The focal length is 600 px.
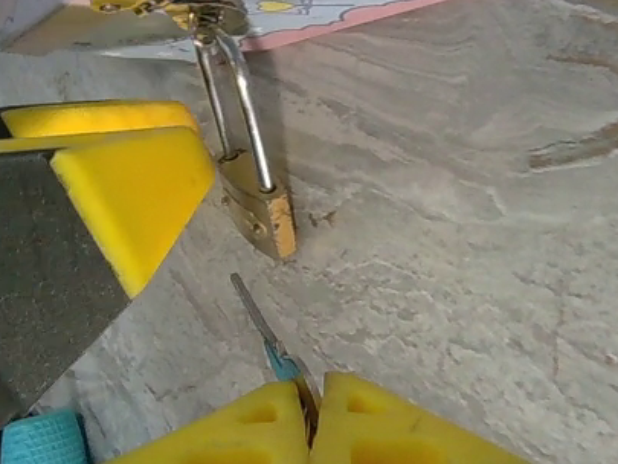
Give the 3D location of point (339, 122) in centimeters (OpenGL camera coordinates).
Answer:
(0.9, 3.2, -17.3)

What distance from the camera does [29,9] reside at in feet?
0.50

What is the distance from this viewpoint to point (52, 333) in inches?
4.61

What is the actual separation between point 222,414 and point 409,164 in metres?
0.09

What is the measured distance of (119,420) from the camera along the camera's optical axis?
1.009ft

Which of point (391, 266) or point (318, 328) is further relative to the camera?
point (318, 328)

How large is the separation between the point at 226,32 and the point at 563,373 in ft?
0.38

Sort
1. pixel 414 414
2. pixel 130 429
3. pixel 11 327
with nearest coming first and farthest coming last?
pixel 414 414, pixel 11 327, pixel 130 429

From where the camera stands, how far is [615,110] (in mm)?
114

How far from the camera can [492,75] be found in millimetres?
134

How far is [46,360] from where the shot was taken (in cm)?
11.5

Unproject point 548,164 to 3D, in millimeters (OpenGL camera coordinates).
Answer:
(51, 14, -126)

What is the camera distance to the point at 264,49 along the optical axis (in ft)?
0.64

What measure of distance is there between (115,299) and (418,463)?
0.243ft

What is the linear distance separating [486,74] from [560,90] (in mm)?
19

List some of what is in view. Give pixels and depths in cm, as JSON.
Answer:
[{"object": "key", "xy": [258, 322], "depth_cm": 20.9}]

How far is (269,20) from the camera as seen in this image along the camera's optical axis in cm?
15.9

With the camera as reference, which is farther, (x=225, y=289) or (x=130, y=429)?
(x=130, y=429)
